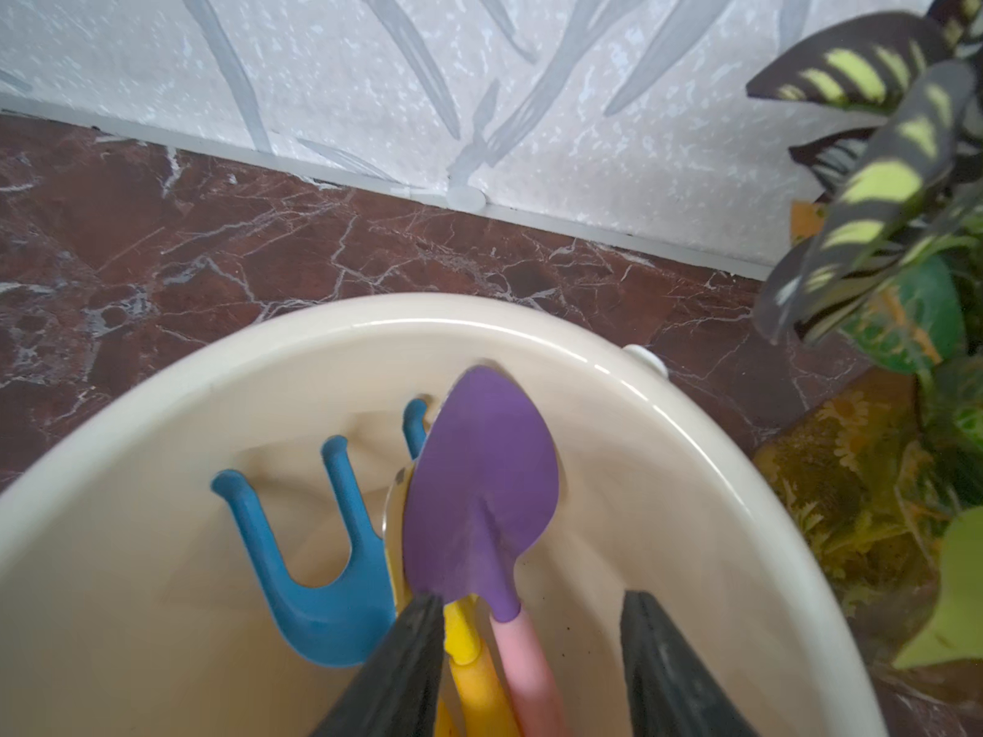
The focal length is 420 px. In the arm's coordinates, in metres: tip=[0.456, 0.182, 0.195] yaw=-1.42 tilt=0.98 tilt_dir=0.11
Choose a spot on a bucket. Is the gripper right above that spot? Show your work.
Bucket: at (115, 633)
Where the gripper would land: (517, 614)
Offset right in the image ≈ -0.119 m
Offset up in the image ≈ -0.007 m
Image right, in the arm's axes = (cos(yaw), sin(yaw)) = (cos(-1.42), sin(-1.42)) = (0.150, -0.989)
Image up, in the arm's axes = (-sin(yaw), cos(yaw)) = (0.989, 0.150)
Move = offset right × image right + offset up × image up = -0.119 × (0.150, -0.989) + (-0.007) × (0.989, 0.150) = (-0.025, 0.117) m
New position = tip + move = (0.456, 0.182) + (-0.025, 0.117) = (0.431, 0.299) m
Length of the move = √((-0.025)² + 0.117²) = 0.120 m
Lined up (within 0.02 m)? 0.120 ≥ 0.02, so no
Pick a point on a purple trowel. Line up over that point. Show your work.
Purple trowel: at (484, 492)
Where the gripper would land: (517, 614)
Offset right in the image ≈ -0.016 m
Offset up in the image ≈ 0.037 m
Image right, in the arm's axes = (cos(yaw), sin(yaw)) = (cos(-1.42), sin(-1.42)) = (0.150, -0.989)
Image up, in the arm's axes = (-sin(yaw), cos(yaw)) = (0.989, 0.150)
Move = offset right × image right + offset up × image up = -0.016 × (0.150, -0.989) + 0.037 × (0.989, 0.150) = (0.034, 0.021) m
New position = tip + move = (0.456, 0.182) + (0.034, 0.021) = (0.490, 0.203) m
Length of the move = √(0.034² + 0.021²) = 0.040 m
Already lined up (within 0.02 m)? 0.040 ≥ 0.02, so no
